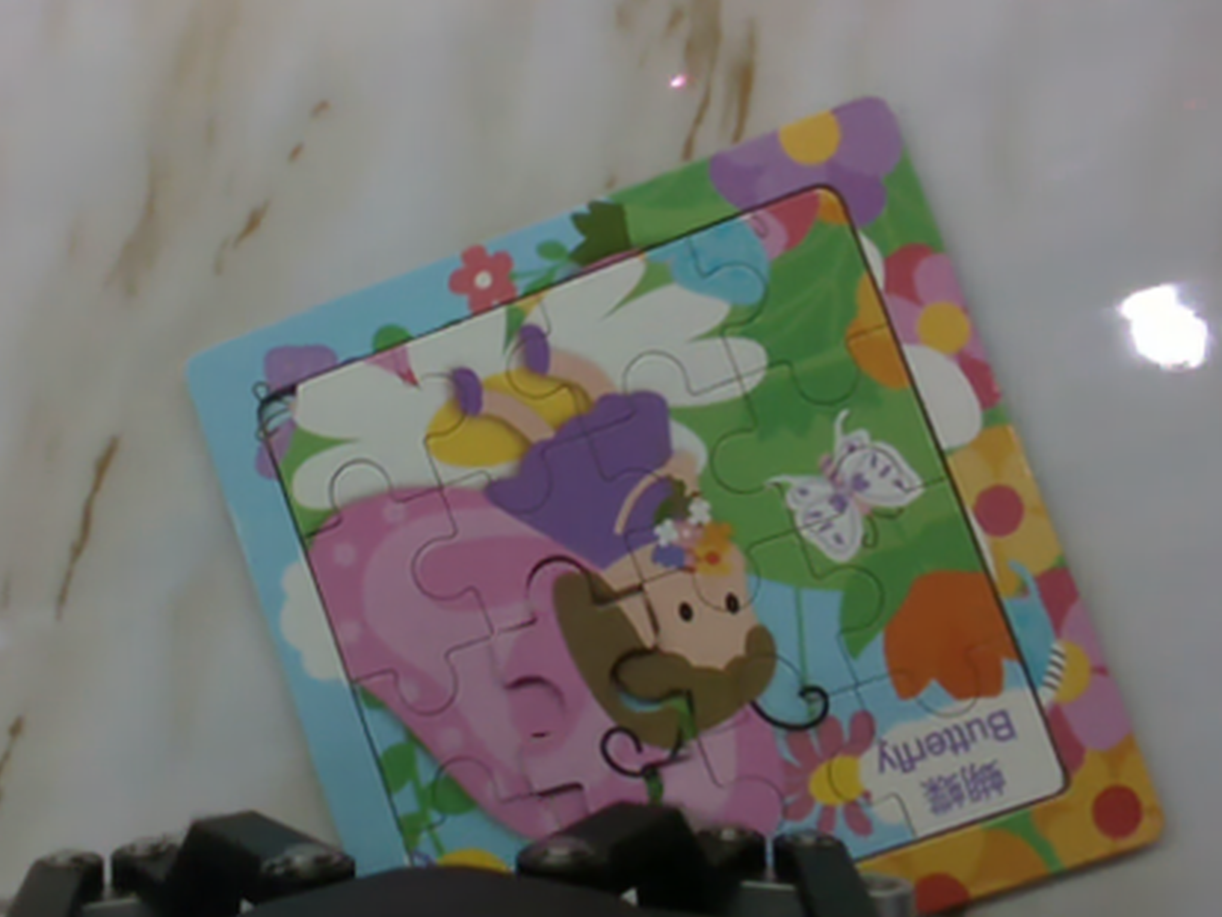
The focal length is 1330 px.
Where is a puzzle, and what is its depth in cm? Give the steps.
Position in the image: (643, 519)
Endpoints: (311, 734), (1022, 464)
Apparent size = sqrt((1022 - 311)^2 + (734 - 464)^2) = 761 px
Physical size: about 14.6 cm
Depth = focal length * physical size / apparent size = 1330 * 14.6 / 761 = 25.5 cm
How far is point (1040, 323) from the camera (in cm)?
25.5
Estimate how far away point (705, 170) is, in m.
0.26
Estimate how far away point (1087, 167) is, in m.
0.26
